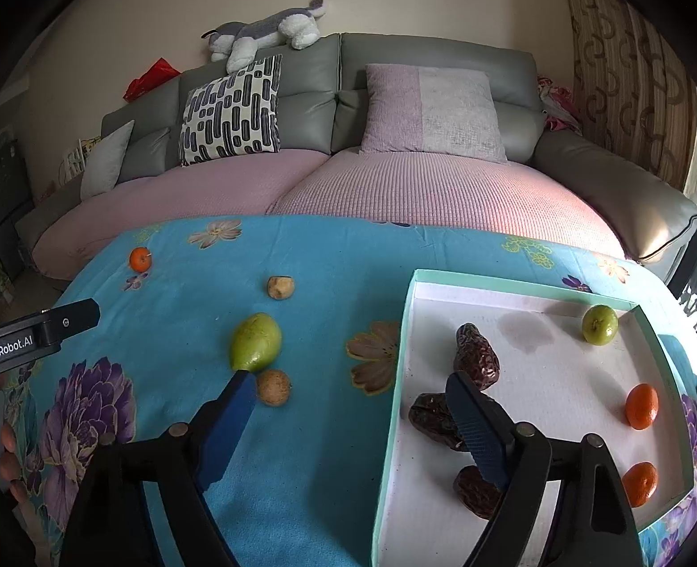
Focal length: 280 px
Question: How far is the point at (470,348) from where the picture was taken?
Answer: 0.164 m.

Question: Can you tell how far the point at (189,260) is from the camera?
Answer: 0.317 m.

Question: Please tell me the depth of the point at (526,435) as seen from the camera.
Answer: 0.058 m.

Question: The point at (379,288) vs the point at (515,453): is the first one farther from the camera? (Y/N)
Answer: Y.

